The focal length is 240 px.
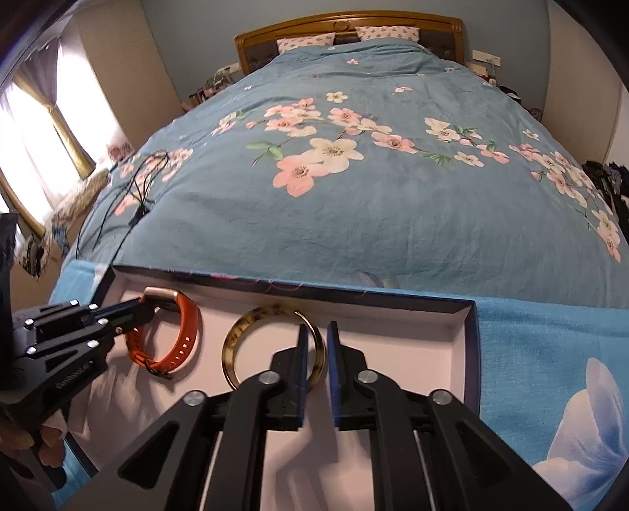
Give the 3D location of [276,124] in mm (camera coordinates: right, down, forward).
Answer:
(-77, -294, 412)

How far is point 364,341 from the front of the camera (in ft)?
0.428

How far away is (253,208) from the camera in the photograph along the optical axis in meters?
0.316

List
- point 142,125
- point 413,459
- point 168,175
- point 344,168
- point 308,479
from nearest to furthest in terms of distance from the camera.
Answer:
point 413,459, point 308,479, point 344,168, point 168,175, point 142,125

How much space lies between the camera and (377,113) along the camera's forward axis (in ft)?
1.618

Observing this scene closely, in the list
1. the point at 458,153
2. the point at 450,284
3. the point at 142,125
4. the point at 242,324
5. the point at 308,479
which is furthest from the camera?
the point at 142,125

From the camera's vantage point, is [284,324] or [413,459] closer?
[413,459]

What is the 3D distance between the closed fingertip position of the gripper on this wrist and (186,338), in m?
0.086

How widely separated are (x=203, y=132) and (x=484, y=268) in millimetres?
852

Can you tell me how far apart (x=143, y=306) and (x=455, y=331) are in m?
0.205

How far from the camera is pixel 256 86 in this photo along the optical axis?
92.5 cm

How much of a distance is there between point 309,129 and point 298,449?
0.462m

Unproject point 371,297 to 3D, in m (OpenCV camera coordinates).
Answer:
(0.028, 0.013, 0.118)

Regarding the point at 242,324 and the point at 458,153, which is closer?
the point at 242,324

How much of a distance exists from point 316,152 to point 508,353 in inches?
13.91

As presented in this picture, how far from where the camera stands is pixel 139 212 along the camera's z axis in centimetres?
45.8

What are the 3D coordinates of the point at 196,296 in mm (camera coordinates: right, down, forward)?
(-87, 18, 161)

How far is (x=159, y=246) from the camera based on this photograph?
1.100ft

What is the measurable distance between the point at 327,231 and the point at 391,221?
7.9 cm

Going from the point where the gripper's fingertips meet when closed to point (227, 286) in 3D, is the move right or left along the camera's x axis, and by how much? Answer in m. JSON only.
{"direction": "left", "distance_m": 0.056}

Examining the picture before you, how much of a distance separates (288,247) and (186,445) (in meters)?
0.272

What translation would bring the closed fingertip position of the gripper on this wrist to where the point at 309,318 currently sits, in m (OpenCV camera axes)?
(-0.005, -0.009, 0.012)

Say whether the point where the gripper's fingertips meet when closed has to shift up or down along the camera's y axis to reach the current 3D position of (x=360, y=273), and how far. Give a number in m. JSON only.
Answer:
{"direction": "up", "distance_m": 0.035}

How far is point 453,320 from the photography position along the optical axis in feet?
0.370

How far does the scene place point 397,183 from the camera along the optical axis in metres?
0.295

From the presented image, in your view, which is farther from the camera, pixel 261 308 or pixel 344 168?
pixel 344 168

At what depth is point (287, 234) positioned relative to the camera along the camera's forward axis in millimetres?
304
